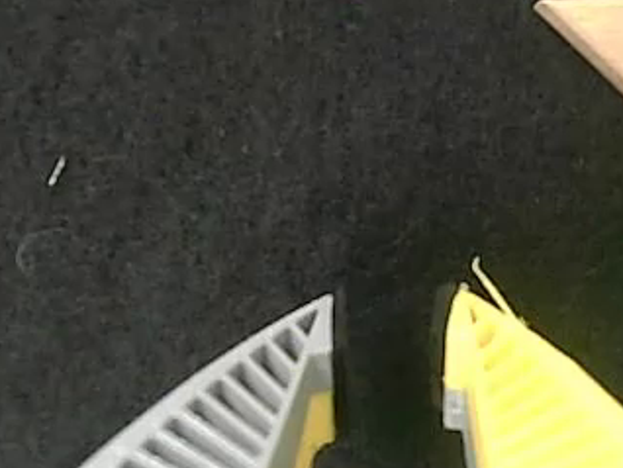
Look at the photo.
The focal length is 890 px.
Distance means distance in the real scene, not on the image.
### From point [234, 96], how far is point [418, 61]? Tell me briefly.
The Euclidean distance from point [234, 96] to point [418, 61] measures 0.028 m.

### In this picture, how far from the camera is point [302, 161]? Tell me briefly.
The distance between the lens and point [302, 161] is 0.134 m.

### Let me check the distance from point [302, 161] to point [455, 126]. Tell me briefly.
From point [302, 161] to point [455, 126] it is 0.024 m.

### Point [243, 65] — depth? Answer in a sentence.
Seen from the camera, point [243, 65] lies at a depth of 0.134 m.

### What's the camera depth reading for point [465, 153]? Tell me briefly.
Point [465, 153] sits 0.132 m from the camera.

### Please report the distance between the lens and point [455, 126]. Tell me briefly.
In camera coordinates, point [455, 126] has a depth of 0.132 m.

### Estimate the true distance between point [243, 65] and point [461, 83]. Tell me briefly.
Going straight from point [243, 65] to point [461, 83] covers 0.033 m.

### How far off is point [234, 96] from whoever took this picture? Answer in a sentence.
Relative to the camera, point [234, 96] sits at a depth of 0.134 m.

